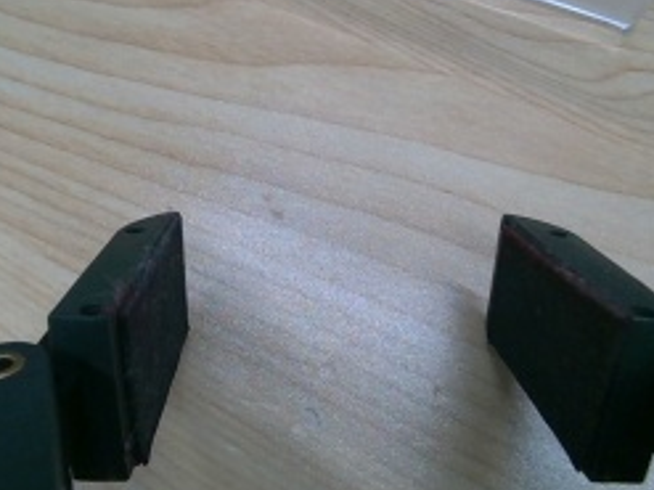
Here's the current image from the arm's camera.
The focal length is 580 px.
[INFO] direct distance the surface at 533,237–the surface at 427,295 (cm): 3.2
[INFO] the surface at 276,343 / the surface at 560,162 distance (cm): 7.6
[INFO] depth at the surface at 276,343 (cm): 11.0
